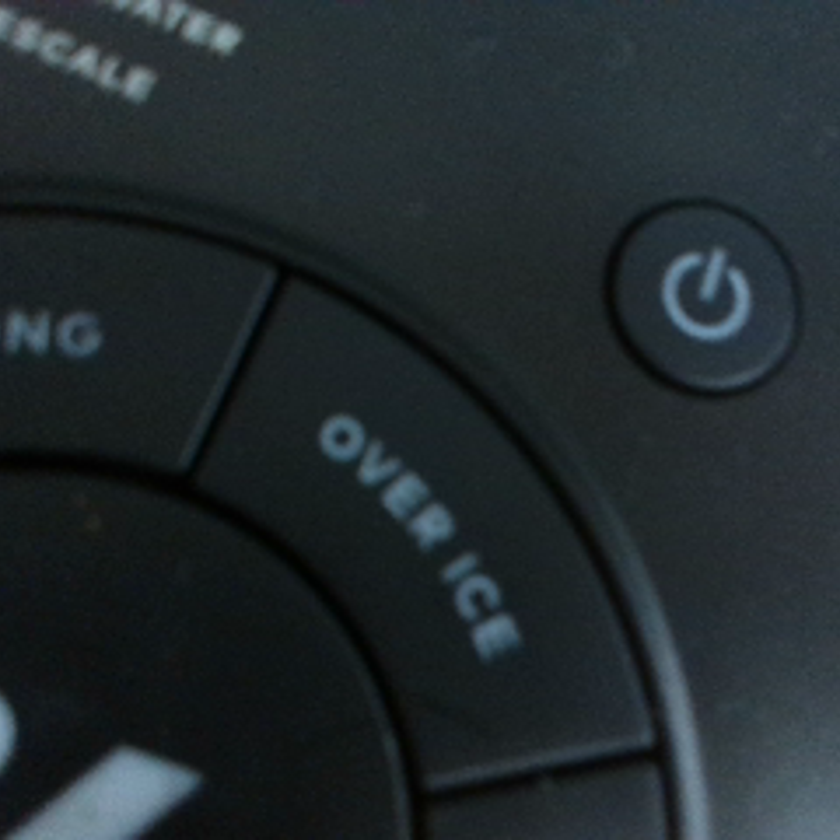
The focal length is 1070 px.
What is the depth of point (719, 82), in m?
0.069
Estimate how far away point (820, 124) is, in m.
0.070
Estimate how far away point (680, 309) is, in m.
0.065
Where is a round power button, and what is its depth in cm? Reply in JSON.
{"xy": [701, 292], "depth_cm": 6.5}
